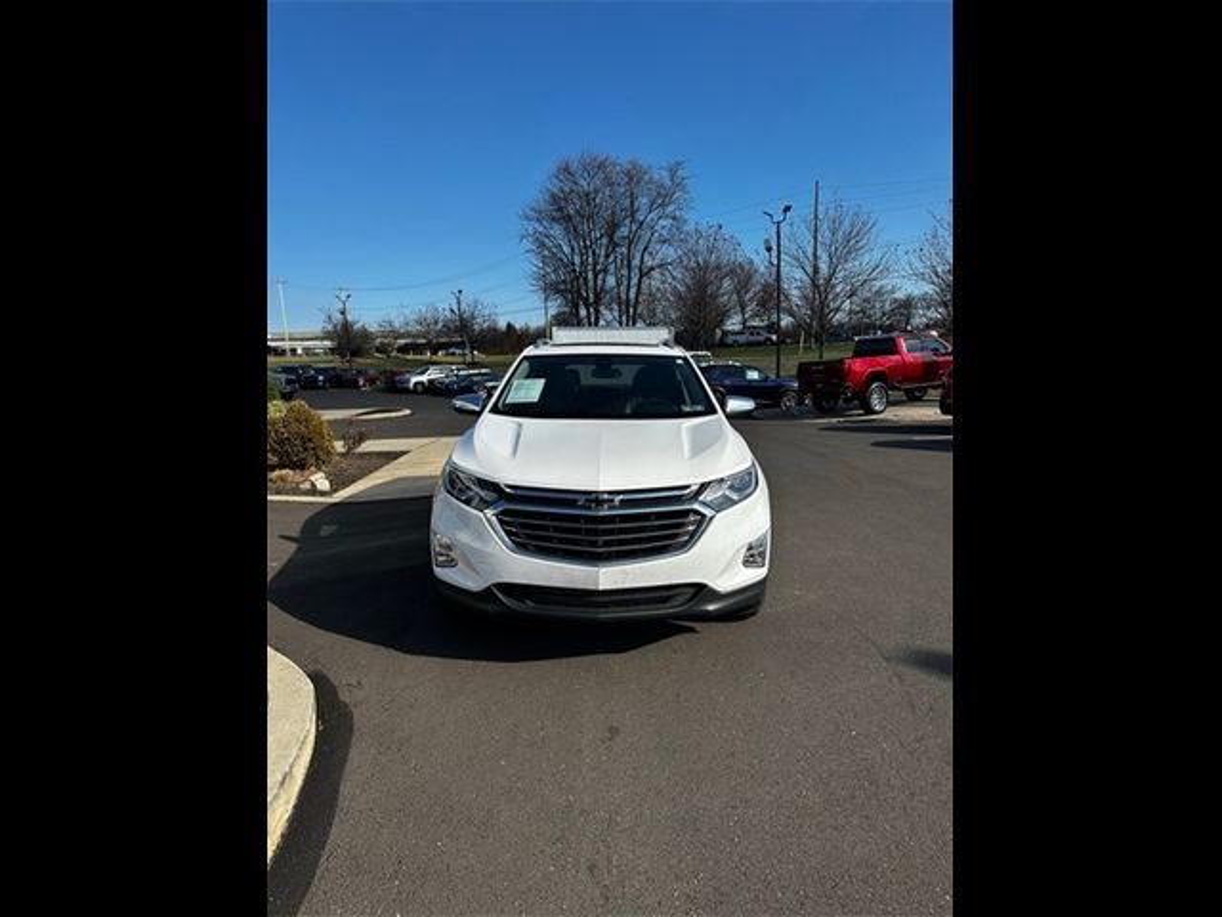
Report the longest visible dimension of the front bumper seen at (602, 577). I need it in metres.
1.79
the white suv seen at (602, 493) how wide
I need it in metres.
1.81
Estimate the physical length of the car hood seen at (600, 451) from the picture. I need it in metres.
1.72
